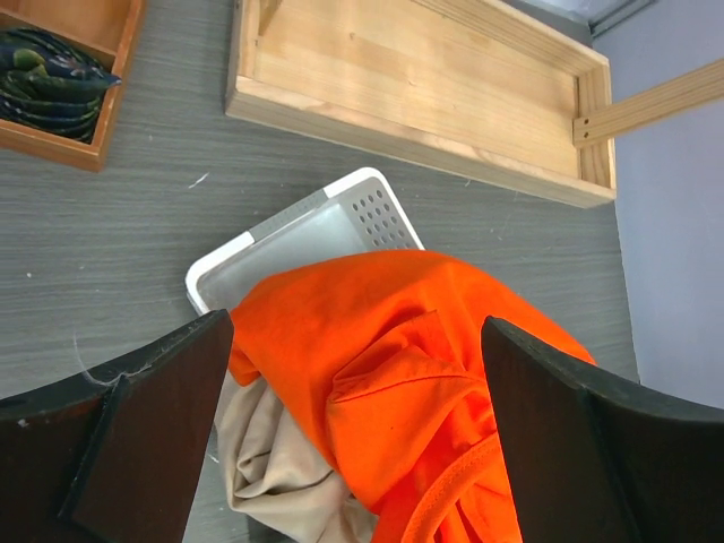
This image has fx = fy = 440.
Find the distance between the orange t-shirt at pixel column 395, row 372 and the camera. Tell me briefly.

Its depth is about 24.5 cm.

Forward gap along the approach axis between gripper tips and the white basket at pixel column 341, row 215? Tell me briefly.

27.8 cm or so.

Estimate the left/right move needed to align the gripper with the white basket at pixel column 341, row 215. Tell me briefly.

2.2 cm to the left.

gripper to the orange t-shirt at pixel column 395, row 372: go left or go right? Tell me briefly.

My answer: right.

